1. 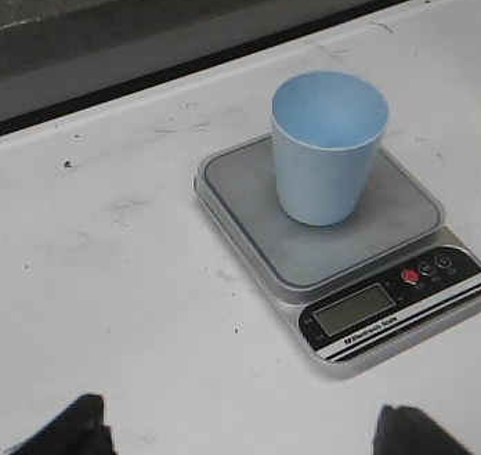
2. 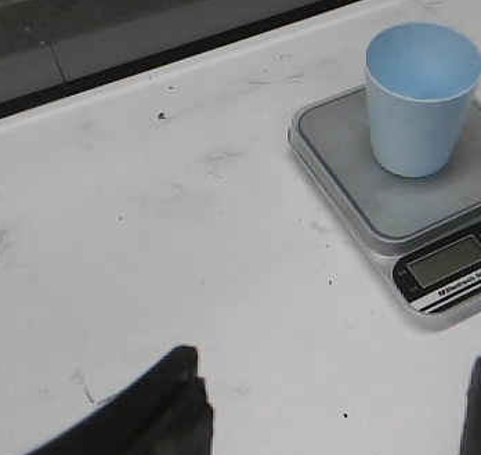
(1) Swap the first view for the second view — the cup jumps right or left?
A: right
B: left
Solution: A
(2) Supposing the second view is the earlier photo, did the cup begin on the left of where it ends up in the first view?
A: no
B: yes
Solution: A
